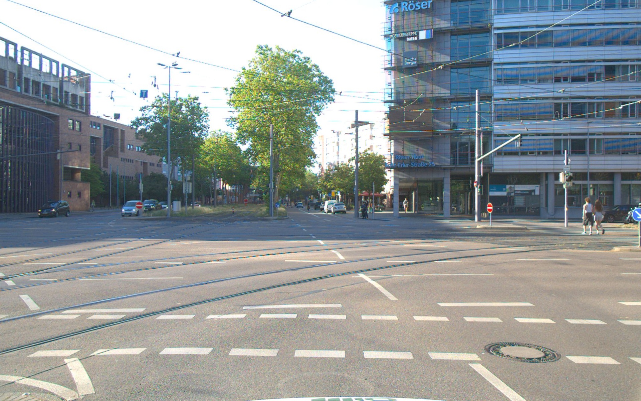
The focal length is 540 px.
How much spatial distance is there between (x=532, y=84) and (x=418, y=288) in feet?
153

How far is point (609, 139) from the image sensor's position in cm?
5042

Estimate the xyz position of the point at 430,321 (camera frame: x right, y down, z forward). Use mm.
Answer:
(1374, 1564, 7101)

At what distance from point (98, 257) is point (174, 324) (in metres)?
9.88

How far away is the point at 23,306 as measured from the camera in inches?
326

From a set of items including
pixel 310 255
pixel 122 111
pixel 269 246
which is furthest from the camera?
pixel 122 111

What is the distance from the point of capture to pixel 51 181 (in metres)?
71.1

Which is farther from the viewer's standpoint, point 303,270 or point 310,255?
point 310,255

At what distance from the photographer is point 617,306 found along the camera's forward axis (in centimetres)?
835

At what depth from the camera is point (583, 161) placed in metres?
50.5

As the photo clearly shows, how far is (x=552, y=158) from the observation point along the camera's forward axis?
167 ft

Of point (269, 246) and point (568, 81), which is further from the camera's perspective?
point (568, 81)

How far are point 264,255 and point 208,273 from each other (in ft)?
15.3

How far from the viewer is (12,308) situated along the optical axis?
814 cm

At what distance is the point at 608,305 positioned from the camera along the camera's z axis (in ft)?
27.6

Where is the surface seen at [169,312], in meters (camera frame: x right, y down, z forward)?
(-2.30, 1.61, 7.93)

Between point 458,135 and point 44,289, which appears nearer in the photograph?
point 44,289

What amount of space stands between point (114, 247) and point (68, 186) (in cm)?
6460

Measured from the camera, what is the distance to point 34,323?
23.4 ft

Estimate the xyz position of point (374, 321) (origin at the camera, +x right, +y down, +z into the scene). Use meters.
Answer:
(0.63, 1.55, 7.05)

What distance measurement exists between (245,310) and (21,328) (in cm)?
287

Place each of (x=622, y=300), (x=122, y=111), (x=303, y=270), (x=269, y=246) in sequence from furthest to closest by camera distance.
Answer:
(x=122, y=111) → (x=269, y=246) → (x=303, y=270) → (x=622, y=300)

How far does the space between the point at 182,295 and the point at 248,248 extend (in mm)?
9846
